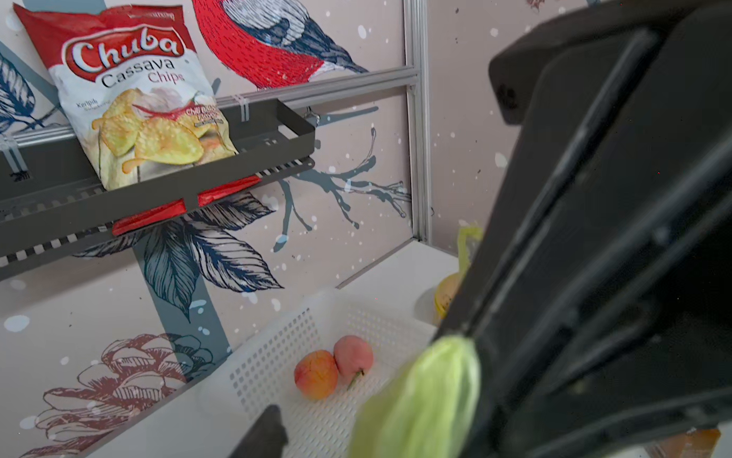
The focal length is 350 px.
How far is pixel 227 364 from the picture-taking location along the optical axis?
52.5 cm

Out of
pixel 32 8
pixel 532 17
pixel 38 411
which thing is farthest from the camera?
pixel 532 17

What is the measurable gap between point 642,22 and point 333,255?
827 mm

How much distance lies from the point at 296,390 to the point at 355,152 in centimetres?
49.9

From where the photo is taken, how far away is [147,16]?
1.568ft

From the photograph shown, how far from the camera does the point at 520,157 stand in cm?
6.4

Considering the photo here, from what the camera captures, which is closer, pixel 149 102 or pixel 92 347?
pixel 149 102

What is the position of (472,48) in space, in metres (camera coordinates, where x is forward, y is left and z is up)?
(0.743, -0.230, 0.364)

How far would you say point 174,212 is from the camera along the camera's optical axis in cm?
44.1

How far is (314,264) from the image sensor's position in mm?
840

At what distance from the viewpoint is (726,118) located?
0.040m

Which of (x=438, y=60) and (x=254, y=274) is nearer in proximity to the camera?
(x=254, y=274)

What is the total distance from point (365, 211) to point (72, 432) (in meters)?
0.658

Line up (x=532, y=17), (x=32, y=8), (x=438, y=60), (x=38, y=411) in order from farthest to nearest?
(x=438, y=60)
(x=532, y=17)
(x=38, y=411)
(x=32, y=8)

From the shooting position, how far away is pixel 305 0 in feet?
2.135

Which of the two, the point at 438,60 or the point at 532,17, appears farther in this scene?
the point at 438,60

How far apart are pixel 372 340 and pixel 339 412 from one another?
4.54 inches

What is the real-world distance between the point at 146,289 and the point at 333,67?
51.9 cm

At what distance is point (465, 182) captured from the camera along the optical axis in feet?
2.903

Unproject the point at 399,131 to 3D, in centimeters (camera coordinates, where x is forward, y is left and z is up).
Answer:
(93.2, -9.1, 24.3)

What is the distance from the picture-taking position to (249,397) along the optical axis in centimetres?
54.4

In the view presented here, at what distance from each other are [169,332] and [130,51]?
42.6 centimetres

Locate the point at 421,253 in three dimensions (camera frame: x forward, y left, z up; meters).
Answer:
(0.932, -0.147, -0.060)
